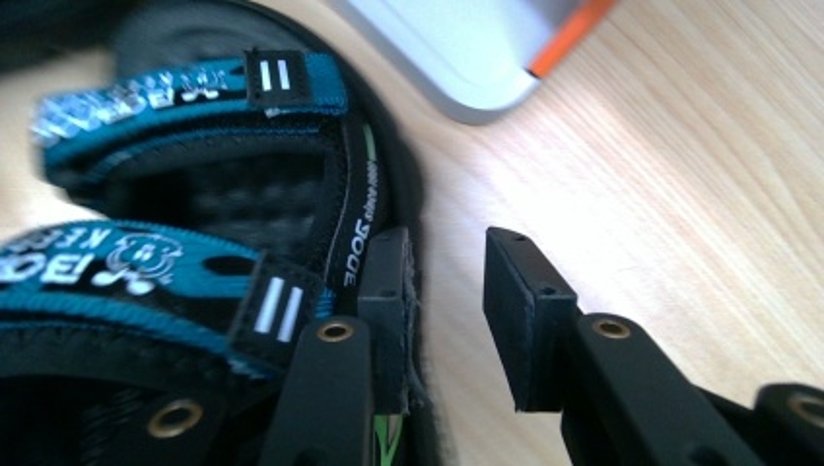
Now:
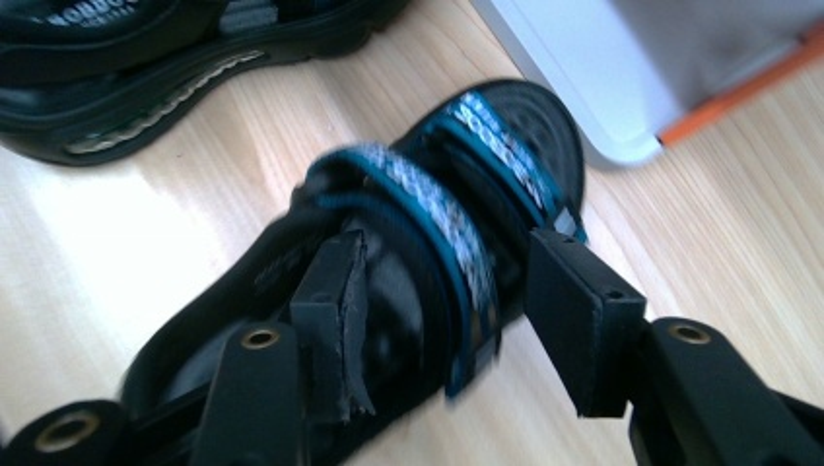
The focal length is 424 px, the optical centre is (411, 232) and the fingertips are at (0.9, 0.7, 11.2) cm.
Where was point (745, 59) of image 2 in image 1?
out of view
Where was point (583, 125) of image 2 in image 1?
[439, 78]
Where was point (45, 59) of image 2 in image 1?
out of view
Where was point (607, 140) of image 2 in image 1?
[471, 89]
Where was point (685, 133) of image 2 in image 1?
[560, 54]
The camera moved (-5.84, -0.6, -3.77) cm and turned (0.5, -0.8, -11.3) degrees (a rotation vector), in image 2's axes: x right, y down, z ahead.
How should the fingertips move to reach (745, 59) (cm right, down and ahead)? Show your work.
Same point in image 1: out of view, so can't triangulate
Estimated depth ≈ 21.8 cm
Right of the camera ≈ 17.4 cm
Down from the camera ≈ -9.0 cm
From the fingertips = (right, down, depth) − fingertips = (17.4, -9.0, 21.8) − (0.9, 0.7, 11.2) = (16.5, -9.7, 10.6) cm
Would the fingertips close on that exact spot? no
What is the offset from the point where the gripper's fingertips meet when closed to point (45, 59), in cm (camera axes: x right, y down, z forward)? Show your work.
Same point in image 1: out of view, so can't triangulate
Estimated depth ≈ 12.5 cm
Right of the camera = (x − centre x) × depth ÷ focal length = (45 − 411) × 12.5 ÷ 424 = -10.8 cm
Down from the camera = (y − centre y) × depth ÷ focal length = (59 − 232) × 12.5 ÷ 424 = -5.1 cm
From the fingertips = (right, down, depth) − fingertips = (-10.8, -5.1, 12.5) − (0.9, 0.7, 11.2) = (-11.7, -5.8, 1.3) cm
Would the fingertips close on that exact spot? no
